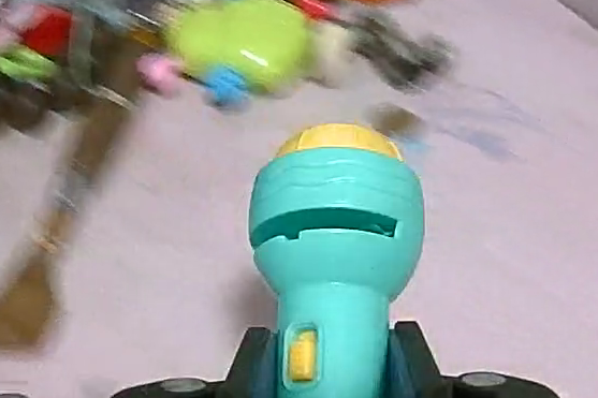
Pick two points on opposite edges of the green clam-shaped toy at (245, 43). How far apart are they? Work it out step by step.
True span ≈ 6.5 cm
Edge pixels: (166, 43), (310, 43)
Span in pixels = 310 - 166 = 144 px
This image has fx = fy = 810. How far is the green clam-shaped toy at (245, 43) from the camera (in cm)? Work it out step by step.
Distance = focal length · true span / span in pixels = 810 · 6.5 / 144 = 36.6 cm
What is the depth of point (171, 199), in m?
0.300
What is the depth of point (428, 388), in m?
0.109
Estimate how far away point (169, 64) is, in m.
0.353
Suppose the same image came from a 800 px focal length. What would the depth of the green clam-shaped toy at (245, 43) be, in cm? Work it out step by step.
Distance = focal length · true span / span in pixels = 800 · 6.5 / 144 = 36.1 cm
